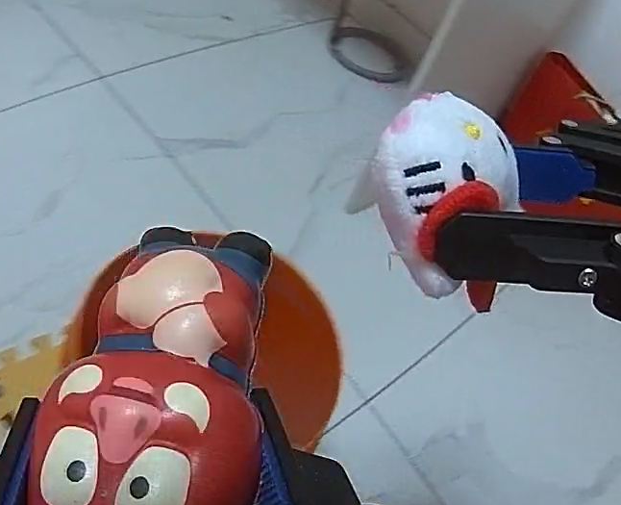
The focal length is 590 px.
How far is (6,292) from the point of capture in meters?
0.765

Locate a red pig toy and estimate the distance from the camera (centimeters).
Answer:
[136,471], 8.0 centimeters

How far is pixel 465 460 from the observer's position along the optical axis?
0.870 m

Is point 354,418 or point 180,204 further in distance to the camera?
point 180,204

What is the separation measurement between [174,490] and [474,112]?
11.6 centimetres

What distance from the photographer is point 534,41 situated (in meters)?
1.076

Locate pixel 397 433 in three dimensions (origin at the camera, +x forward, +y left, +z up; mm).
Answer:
(855, -140, -264)

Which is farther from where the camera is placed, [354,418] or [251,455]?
[354,418]

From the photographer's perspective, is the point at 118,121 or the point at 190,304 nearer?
the point at 190,304

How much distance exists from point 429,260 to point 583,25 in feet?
3.968

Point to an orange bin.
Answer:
(305, 356)

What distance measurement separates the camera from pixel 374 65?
54.84 inches

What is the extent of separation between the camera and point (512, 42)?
985 mm

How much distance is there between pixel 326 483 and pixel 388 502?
776 millimetres

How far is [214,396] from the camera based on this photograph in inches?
3.55

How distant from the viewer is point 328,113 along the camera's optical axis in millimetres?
1228

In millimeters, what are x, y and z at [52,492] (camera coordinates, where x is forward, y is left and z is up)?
(78, 37, -37)

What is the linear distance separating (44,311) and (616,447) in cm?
104.9

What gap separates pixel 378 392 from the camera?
0.883 m

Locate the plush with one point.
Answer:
(434, 183)
